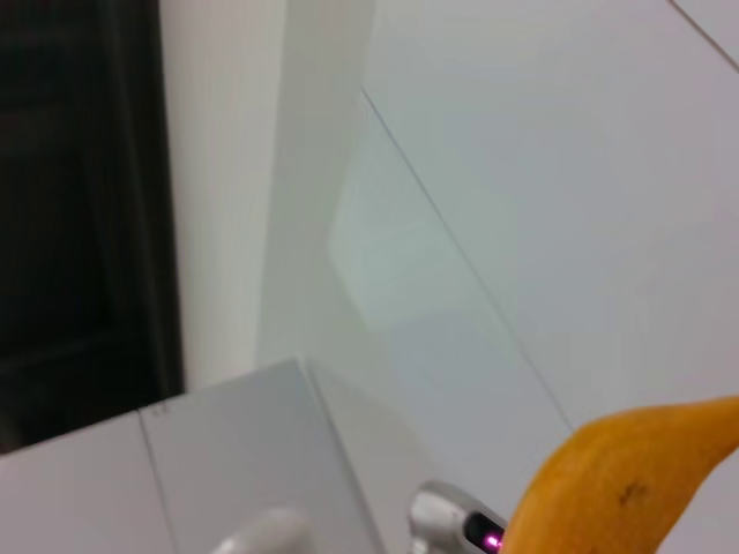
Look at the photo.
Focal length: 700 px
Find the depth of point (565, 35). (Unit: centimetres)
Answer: 60.4 centimetres.
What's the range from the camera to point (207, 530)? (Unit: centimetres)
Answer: 133.8 centimetres.
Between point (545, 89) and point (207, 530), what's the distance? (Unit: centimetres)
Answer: 106.5 centimetres.
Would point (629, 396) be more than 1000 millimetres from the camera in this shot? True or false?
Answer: False.
